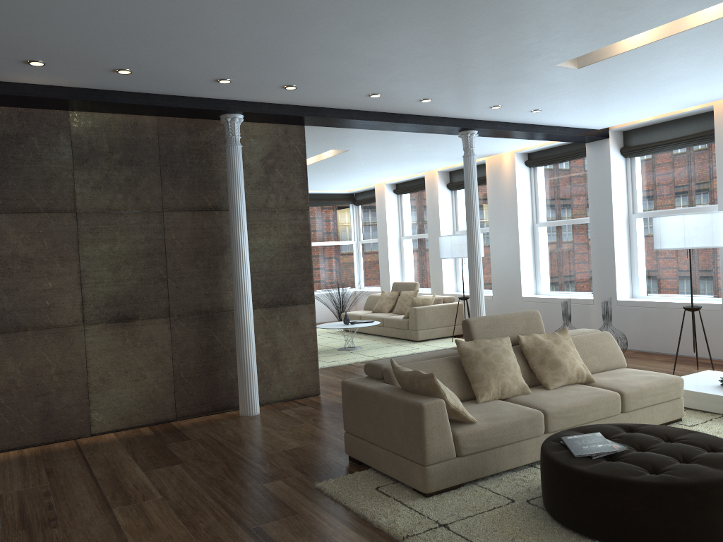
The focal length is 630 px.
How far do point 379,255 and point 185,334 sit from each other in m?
8.09

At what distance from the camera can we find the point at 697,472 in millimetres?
2962

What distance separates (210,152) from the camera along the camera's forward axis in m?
6.17

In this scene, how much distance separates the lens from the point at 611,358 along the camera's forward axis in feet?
17.5

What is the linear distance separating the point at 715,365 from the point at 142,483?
6.26 m

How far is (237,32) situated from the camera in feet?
13.6

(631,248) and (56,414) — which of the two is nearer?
(56,414)

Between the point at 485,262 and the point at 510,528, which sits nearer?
the point at 510,528

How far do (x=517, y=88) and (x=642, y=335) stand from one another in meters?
4.11

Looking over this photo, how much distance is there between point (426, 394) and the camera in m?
3.86

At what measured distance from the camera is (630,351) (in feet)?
27.4

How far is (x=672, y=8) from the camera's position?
4142 mm

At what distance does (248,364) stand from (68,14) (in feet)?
11.2

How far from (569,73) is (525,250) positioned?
488 centimetres

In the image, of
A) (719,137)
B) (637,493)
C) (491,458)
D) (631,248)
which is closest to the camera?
(637,493)

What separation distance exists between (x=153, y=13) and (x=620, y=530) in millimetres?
3792

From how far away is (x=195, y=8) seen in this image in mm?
3709

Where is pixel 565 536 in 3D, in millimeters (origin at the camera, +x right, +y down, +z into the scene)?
(1022, 1326, 3132)

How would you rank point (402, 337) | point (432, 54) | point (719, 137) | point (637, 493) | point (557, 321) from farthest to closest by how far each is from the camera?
point (402, 337)
point (557, 321)
point (719, 137)
point (432, 54)
point (637, 493)

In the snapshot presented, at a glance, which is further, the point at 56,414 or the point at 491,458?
the point at 56,414

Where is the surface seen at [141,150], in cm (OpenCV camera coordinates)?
(-205, -112, 583)

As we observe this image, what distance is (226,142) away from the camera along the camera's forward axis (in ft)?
20.5

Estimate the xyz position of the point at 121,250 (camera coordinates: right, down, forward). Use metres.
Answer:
(-2.20, -0.19, 5.73)
